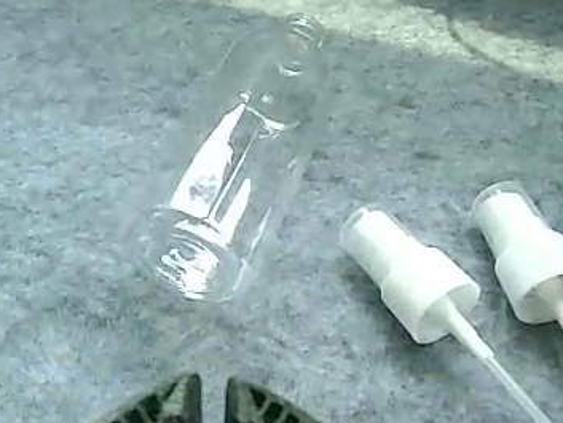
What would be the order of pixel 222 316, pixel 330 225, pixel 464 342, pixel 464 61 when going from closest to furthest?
pixel 464 342 → pixel 222 316 → pixel 330 225 → pixel 464 61

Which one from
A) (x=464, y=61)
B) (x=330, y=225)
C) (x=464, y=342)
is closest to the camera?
(x=464, y=342)

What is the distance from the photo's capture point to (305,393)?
19.8 cm

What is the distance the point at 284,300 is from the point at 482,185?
80mm

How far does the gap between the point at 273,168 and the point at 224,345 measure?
72mm

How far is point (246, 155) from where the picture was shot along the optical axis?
0.846 feet

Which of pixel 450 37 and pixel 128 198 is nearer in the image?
pixel 128 198

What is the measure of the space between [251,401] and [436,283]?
0.10m

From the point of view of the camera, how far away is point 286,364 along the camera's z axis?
0.20 metres

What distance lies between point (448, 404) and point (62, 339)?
11.3 cm

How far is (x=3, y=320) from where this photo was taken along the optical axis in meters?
0.22

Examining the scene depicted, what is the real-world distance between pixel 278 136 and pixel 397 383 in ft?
0.34

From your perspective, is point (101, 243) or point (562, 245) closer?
point (562, 245)

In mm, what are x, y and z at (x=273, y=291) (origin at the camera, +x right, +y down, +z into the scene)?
(-2, 25, 220)

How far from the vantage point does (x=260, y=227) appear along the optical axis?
0.775 feet

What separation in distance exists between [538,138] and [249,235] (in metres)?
0.11

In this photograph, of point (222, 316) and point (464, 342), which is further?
point (222, 316)

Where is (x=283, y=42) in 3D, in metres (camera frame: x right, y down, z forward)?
(0.001, -0.069, 0.298)

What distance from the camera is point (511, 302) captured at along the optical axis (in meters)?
0.20

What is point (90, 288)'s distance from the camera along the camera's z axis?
8.76 inches

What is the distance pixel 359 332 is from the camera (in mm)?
210

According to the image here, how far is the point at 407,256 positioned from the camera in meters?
0.20

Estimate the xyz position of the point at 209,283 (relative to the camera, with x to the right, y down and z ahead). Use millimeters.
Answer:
(-22, 22, 220)
